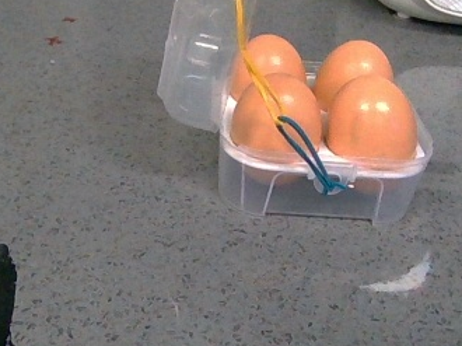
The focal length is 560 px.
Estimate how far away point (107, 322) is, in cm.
21.0
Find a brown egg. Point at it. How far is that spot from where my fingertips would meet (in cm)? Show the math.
Where the fingertips would meet: pixel (241, 266), depth ≈ 10.2 cm
Brown egg: pixel (371, 122), depth ≈ 24.9 cm
Ahead = object depth − fingertip depth = 24.9 − 10.2 = 14.7 cm
Right of the fingertips ≈ 7.1 cm
Down from the fingertips ≈ -3.3 cm
Total distance = √(ahead² + right² + down²) = √(14.7² + 7.1² + (-3.3)²) = 16.7 cm
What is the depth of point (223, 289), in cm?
22.8
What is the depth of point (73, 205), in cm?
26.8
